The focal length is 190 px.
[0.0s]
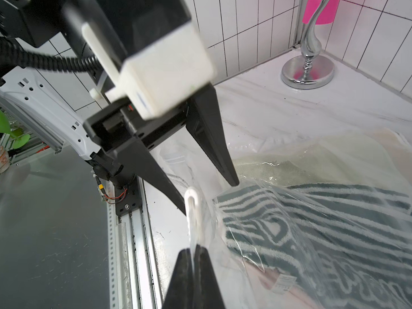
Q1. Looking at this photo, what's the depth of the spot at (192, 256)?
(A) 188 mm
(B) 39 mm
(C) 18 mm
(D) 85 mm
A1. (D)

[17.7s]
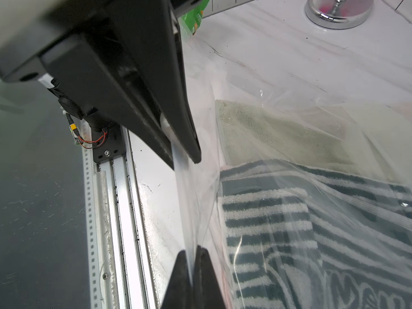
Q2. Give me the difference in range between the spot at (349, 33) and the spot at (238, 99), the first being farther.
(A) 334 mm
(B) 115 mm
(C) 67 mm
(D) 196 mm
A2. (C)

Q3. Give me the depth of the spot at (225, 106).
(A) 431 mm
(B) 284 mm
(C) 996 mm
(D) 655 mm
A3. (A)

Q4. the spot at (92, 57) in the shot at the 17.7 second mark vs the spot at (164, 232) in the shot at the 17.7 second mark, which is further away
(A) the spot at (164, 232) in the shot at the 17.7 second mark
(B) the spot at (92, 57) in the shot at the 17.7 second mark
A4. (A)

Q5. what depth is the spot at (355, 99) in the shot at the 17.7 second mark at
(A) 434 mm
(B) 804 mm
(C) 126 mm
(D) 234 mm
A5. (A)

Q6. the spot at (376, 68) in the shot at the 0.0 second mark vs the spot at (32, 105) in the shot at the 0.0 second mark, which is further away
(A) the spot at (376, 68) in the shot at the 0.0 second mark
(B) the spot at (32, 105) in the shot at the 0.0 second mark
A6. (A)

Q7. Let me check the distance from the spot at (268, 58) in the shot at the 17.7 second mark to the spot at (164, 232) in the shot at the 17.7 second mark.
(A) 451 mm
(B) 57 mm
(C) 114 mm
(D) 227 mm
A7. (A)

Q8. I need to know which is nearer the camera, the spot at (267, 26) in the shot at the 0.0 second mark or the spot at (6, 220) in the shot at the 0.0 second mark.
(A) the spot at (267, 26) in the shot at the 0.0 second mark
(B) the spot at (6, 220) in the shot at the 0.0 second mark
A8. (B)

